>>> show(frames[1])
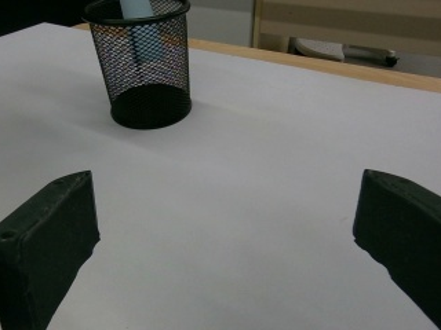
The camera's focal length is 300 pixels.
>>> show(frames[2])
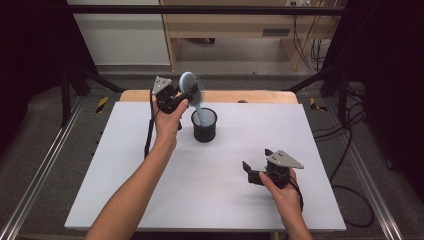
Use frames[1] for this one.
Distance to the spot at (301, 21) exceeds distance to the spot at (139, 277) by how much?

46.6 inches

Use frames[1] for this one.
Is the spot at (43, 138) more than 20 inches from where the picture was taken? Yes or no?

no

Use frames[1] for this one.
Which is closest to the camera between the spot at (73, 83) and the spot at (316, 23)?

the spot at (73, 83)

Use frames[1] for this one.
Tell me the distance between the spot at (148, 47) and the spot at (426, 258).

8.7 inches

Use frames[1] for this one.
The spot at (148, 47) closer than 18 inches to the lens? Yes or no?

yes

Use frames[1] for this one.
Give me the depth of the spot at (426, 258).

2.9 inches

